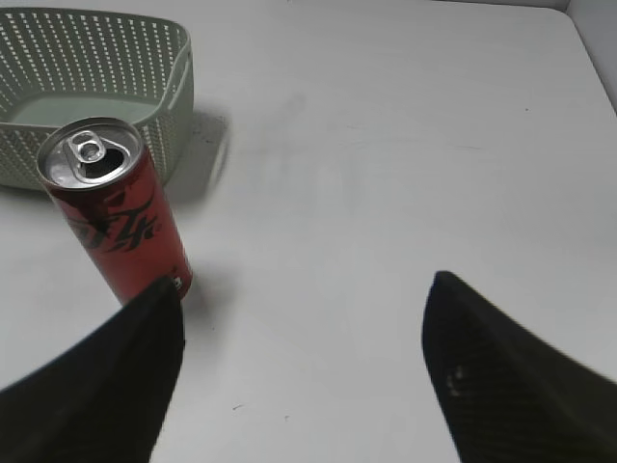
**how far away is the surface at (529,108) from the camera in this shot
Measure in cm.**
Approx. 47.3 centimetres.

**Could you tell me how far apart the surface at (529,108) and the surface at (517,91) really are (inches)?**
Approx. 1.1 inches.

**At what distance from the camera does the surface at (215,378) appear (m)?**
Approx. 0.303 metres.

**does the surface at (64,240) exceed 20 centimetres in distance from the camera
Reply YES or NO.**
YES.

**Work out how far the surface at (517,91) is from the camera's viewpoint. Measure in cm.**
Approx. 49.0 centimetres.

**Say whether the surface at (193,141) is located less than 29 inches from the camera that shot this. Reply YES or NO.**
YES.

